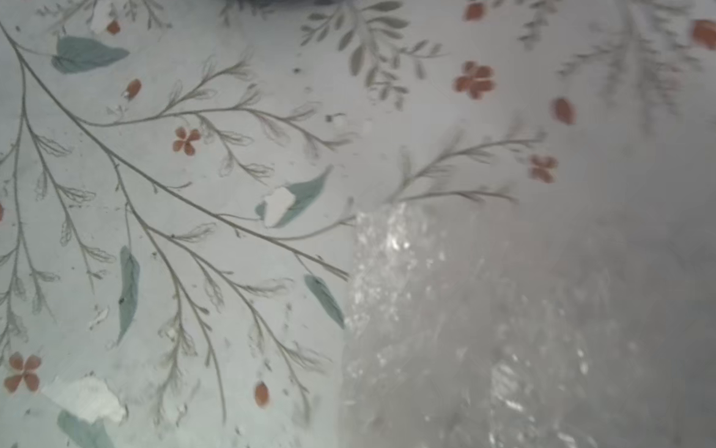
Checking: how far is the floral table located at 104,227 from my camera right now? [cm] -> 17.0 cm.
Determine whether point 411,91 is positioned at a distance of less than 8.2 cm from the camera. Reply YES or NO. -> NO.
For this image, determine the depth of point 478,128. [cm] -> 17.8 cm.
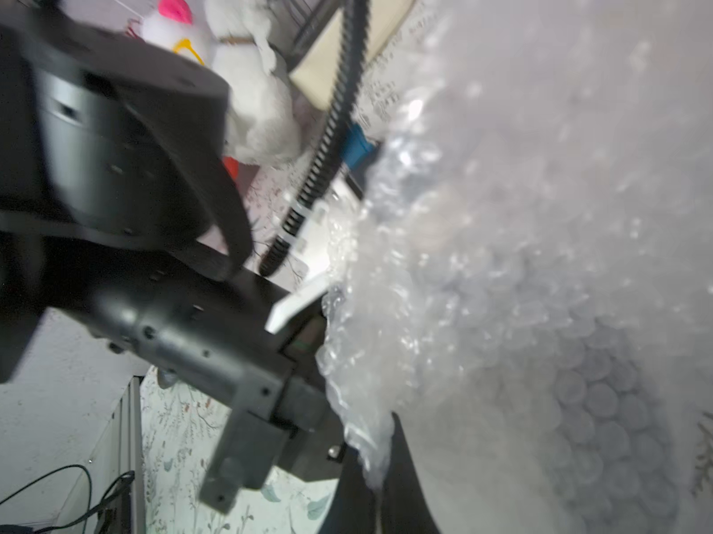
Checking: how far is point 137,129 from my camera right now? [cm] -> 9.6 cm.
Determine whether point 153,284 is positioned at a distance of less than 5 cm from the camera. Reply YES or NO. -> NO.
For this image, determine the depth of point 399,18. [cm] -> 38.3 cm.
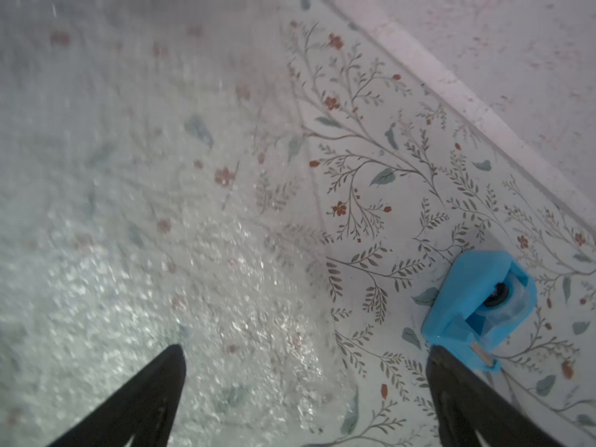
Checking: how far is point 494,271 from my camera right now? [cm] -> 20.6 cm.
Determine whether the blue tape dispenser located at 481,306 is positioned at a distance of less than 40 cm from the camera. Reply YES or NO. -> YES.
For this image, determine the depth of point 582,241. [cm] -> 29.1 cm.
